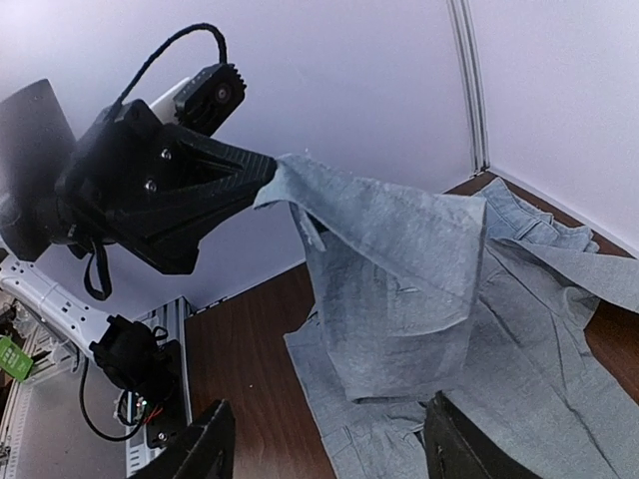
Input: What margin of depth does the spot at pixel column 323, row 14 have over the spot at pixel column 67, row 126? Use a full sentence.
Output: The depth gap between the spot at pixel column 67, row 126 and the farther spot at pixel column 323, row 14 is 28.8 cm.
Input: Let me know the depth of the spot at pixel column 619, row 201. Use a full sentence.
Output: The spot at pixel column 619, row 201 has a depth from the camera of 40.4 cm.
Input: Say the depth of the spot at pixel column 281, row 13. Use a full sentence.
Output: The camera sees the spot at pixel column 281, row 13 at a depth of 44.7 cm.
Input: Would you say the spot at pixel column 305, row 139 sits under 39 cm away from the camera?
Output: No
